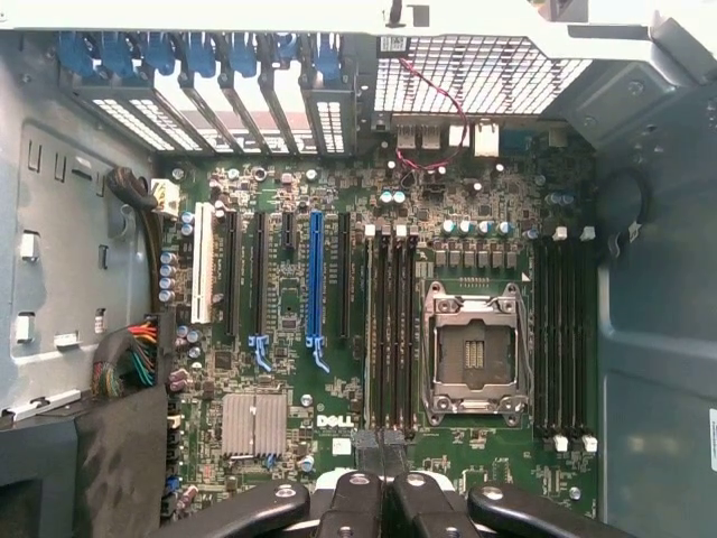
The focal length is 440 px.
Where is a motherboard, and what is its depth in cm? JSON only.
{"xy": [360, 297], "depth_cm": 32.6}
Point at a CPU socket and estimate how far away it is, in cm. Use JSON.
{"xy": [474, 358], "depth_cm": 32.1}
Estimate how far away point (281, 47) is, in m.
0.213
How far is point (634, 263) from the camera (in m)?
0.289
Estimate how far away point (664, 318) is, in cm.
25.9
